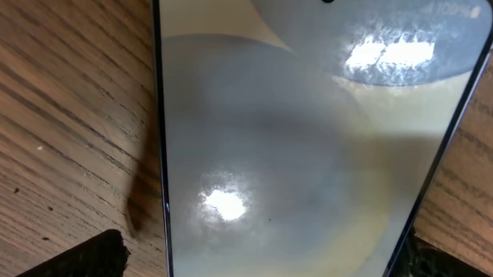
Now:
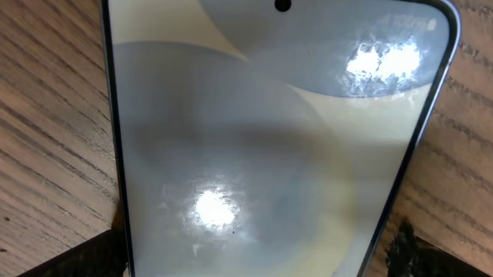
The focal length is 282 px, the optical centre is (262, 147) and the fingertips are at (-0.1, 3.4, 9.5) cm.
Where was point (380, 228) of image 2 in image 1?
[410, 214]
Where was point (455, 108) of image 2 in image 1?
[489, 93]
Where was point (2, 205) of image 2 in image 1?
[46, 196]
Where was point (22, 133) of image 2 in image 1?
[66, 126]
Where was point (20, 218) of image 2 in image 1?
[62, 208]
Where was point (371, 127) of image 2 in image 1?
[406, 114]
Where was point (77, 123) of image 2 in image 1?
[118, 116]
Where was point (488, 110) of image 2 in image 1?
out of view
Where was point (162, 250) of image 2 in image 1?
[196, 238]
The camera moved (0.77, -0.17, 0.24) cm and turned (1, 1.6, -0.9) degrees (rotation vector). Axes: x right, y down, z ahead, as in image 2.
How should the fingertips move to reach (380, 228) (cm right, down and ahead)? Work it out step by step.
In image 1: (410, 214)
Lens distortion: small
Without the rotation = (410, 214) rotated by (-1, -1.6, 0.9) degrees = (400, 220)
Disparity in x = 400 - 380 = 20 px
Pixels from centre = 400 - 262 = 138 px
Depth = (focal length · move right - pixels from centre · move ahead) / disparity = (282 · 0.77 - 138 · 0.24) / 20 = (217.14 - 33.12) / 20 = 184.02 / 20 = 9.2 cm
Right of the camera = (x - centre x) · depth / focal length = (380 - 262) · 9.2 / 282 = 3.8 cm
Down from the camera = (y - centre y) · depth / focal length = (228 - 147) · 9.2 / 282 = 2.6 cm
Offset = (right, down, depth) - fingertips = (3.8, 2.6, 9.2) - (-0.1, 3.4, 9.5) = (3.9, -0.8, -0.3) cm
Between the fingers? maybe
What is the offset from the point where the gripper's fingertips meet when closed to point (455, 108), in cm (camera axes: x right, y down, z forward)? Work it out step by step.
In image 1: (489, 93)
Lens distortion: small
Without the rotation = (489, 93) rotated by (-1, -1.6, 0.9) degrees = (476, 103)
Disparity in x = 476 - 455 = 21 px
Pixels from centre = 476 - 262 = 214 px
Depth = (focal length · move right - pixels from centre · move ahead) / disparity = (282 · 0.77 - 214 · 0.24) / 21 = (217.14 - 51.36) / 21 = 165.78 / 21 = 7.9 cm
Right of the camera = (x - centre x) · depth / focal length = (455 - 262) · 7.9 / 282 = 5.4 cm
Down from the camera = (y - centre y) · depth / focal length = (108 - 147) · 7.9 / 282 = -1.1 cm
Offset = (right, down, depth) - fingertips = (5.4, -1.1, 7.9) - (-0.1, 3.4, 9.5) = (5.5, -4.5, -1.6) cm
Between the fingers? no
